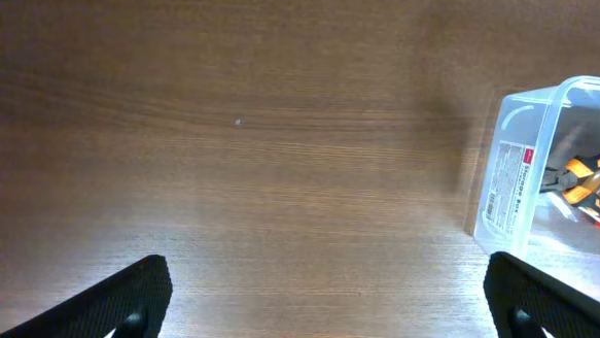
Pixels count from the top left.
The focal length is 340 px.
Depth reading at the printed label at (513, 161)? 295 mm.
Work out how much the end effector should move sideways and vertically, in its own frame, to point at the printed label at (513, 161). Right: 162 mm, down: 64 mm.
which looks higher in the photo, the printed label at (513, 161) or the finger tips The printed label at (513, 161).
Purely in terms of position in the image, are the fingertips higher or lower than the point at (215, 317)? Higher.
